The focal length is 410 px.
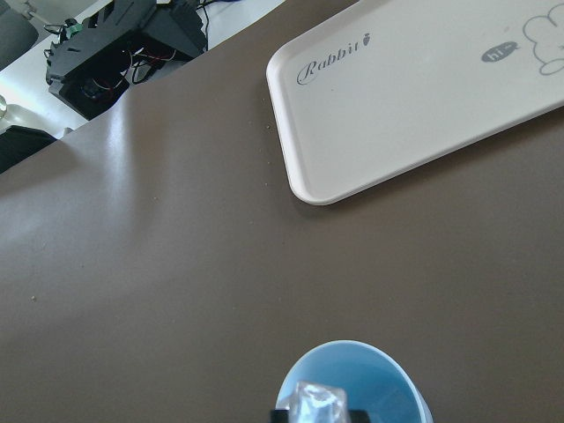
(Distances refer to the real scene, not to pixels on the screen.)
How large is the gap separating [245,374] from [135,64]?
68.8 centimetres

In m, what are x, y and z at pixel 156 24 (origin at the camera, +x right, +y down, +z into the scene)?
(-0.209, -0.307, 0.673)

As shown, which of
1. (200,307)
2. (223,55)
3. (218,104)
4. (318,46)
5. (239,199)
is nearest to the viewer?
(200,307)

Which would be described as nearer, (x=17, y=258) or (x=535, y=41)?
(x=535, y=41)

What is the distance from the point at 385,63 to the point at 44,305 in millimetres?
468

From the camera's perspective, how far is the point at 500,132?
310 mm

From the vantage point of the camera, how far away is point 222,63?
52.8cm

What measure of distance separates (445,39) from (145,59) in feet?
1.940

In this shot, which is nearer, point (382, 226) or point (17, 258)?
point (382, 226)

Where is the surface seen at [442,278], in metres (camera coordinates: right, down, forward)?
(0.111, 0.047, 0.284)

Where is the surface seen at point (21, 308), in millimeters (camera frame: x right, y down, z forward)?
(-324, 122, 503)

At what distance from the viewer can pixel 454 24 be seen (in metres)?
0.375

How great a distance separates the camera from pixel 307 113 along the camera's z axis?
1.362ft

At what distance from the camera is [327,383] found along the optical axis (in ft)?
0.774

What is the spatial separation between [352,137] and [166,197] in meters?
0.223

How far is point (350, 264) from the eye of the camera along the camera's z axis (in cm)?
32.2

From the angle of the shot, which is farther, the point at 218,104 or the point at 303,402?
the point at 218,104

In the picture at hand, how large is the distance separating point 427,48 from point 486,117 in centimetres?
10.1

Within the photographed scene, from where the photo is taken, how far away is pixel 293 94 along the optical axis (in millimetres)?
438

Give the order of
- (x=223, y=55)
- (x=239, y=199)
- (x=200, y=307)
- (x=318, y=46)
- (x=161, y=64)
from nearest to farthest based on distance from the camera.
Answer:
(x=200, y=307), (x=239, y=199), (x=318, y=46), (x=223, y=55), (x=161, y=64)

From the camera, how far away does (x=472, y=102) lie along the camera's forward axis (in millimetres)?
331

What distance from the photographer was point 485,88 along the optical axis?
33.2 cm

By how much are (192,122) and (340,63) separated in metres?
0.194
